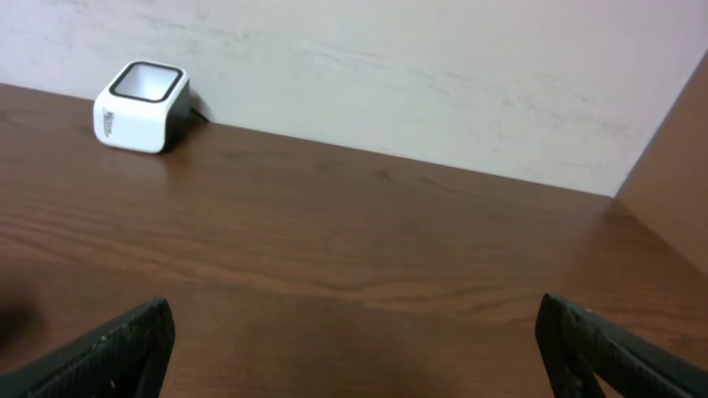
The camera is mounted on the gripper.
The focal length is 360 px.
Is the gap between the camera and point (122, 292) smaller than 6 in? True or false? false
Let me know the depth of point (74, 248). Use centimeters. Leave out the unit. 30.6
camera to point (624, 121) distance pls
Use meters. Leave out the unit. 0.573
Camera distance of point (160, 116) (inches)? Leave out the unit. 17.4
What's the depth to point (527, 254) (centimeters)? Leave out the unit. 42.5
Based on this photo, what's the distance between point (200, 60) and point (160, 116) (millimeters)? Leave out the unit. 149
